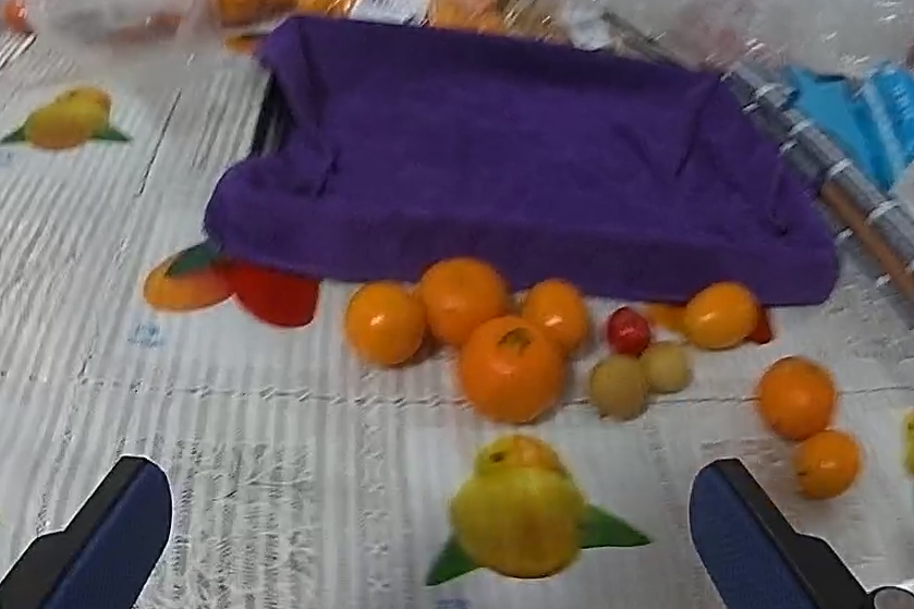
> Estimate the orange near (512, 369)'s real width, not how big it looks in the image. No need to be exact. Tell me briefly.
Roughly 4 centimeters.
> Which is closest to the camera between the big purple terry towel near (621, 178) and the orange near (512, 369)? Answer in a sentence.
That would be the orange.
